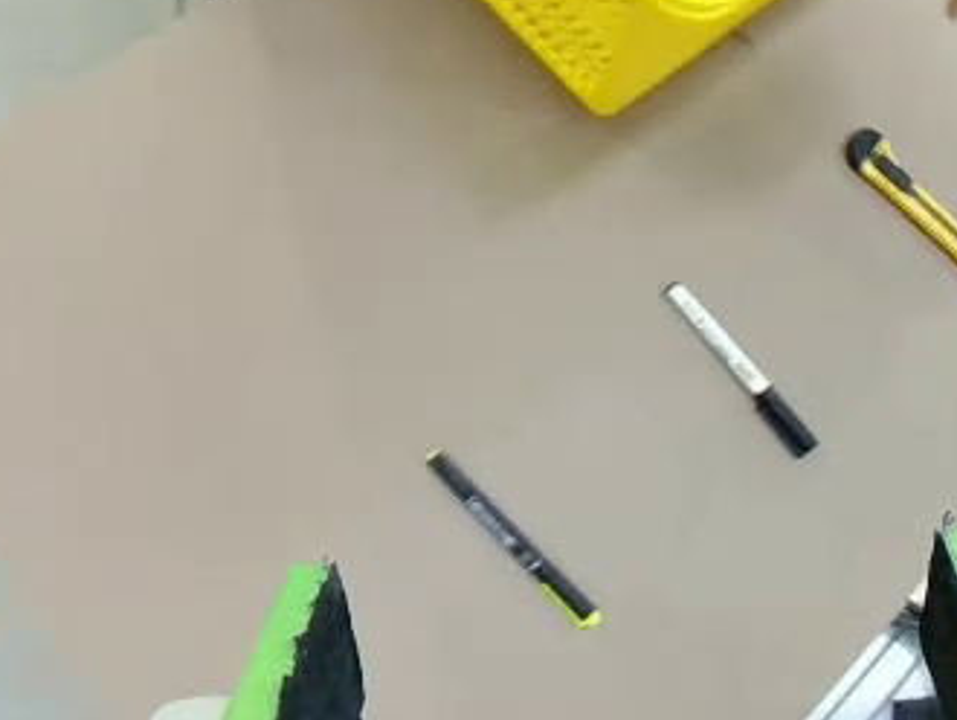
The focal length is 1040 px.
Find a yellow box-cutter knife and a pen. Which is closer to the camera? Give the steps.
Yellow box-cutter knife: pixel (871, 155), depth ≈ 73.3 cm
Pen: pixel (491, 518), depth ≈ 58.2 cm
Depths: 58.2 < 73.3
Closer: pen
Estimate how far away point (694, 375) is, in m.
0.652
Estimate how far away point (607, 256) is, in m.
0.665
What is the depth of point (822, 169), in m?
0.732
